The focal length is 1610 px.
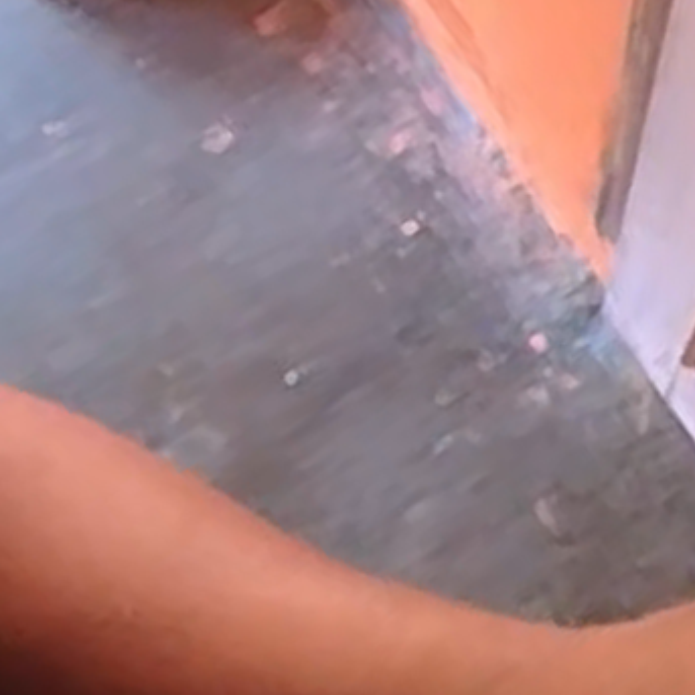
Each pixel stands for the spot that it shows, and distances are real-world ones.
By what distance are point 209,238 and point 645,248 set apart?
429 millimetres

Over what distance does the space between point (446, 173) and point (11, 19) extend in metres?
0.428

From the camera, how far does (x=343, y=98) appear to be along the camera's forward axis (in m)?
1.443

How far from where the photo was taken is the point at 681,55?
34.79 inches

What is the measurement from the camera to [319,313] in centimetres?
140.2

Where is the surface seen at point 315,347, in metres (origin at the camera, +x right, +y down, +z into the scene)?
(-0.027, -0.001, 1.397)

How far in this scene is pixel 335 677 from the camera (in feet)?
1.077

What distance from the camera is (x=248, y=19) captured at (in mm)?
1480

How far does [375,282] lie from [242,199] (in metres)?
0.141

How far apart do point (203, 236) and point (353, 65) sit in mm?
206

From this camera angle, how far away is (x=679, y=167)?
99.0cm

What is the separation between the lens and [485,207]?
1418mm

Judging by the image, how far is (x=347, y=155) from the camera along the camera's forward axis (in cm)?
143.5

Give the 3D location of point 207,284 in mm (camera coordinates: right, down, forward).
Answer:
(-120, -55, 1407)

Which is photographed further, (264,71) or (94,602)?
(264,71)

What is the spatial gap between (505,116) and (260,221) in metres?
0.234

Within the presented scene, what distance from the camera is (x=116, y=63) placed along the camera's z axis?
147.5cm

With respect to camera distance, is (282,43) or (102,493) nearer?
(102,493)

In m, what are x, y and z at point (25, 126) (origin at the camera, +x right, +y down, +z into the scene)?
(-0.285, -0.197, 1.452)

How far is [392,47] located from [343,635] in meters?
1.160

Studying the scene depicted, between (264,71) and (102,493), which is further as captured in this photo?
(264,71)
